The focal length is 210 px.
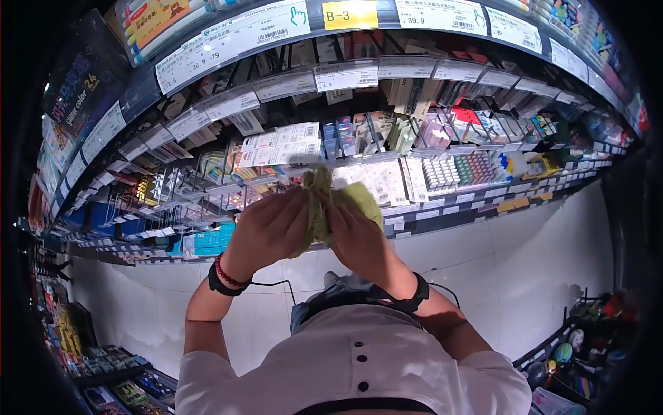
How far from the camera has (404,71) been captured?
228mm

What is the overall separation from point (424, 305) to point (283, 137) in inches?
18.50

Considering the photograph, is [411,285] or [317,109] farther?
[317,109]

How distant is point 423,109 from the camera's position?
1.412 ft

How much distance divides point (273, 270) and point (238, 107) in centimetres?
131.8

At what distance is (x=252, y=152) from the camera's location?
490 millimetres

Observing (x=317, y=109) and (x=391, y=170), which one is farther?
(x=391, y=170)

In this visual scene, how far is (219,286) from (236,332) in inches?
51.33

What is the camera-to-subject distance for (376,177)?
729 millimetres

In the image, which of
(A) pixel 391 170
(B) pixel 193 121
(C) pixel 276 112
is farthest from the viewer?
(A) pixel 391 170

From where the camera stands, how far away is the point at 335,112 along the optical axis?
545 millimetres

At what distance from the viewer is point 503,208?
3.851 ft

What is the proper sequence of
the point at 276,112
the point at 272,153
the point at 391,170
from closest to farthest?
the point at 272,153 → the point at 276,112 → the point at 391,170

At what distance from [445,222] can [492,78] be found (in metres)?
1.141

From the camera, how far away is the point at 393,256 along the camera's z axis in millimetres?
289

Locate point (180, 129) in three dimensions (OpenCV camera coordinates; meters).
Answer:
(-0.241, -0.121, 0.243)

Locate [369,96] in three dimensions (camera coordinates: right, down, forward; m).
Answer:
(0.102, -0.359, 0.613)

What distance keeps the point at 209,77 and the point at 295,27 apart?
1.150 feet

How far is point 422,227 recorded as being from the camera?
123.0cm

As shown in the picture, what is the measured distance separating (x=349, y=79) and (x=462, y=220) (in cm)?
127.9

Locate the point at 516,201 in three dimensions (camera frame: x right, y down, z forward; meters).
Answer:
(1.354, -0.045, 1.183)

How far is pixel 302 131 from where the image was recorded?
485 millimetres

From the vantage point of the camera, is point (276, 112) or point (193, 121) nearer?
point (193, 121)
